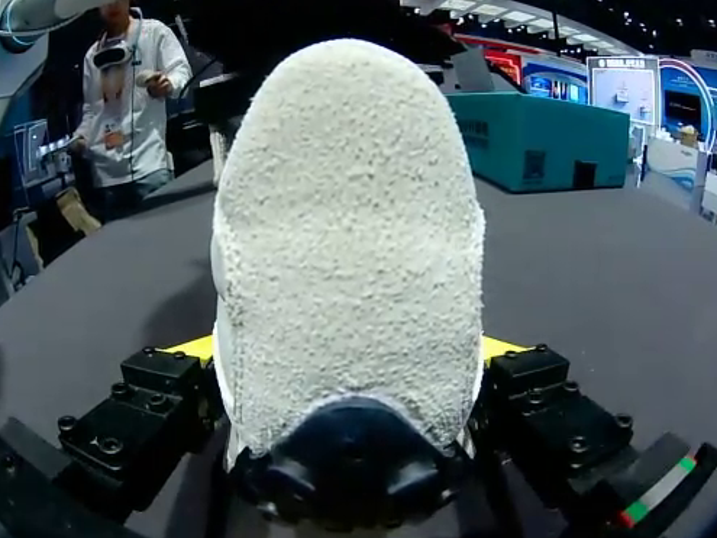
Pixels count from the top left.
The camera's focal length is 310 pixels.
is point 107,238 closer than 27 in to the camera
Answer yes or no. Yes.
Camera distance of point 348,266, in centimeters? About 5.7 cm.
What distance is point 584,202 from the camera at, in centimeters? About 34.6 cm.
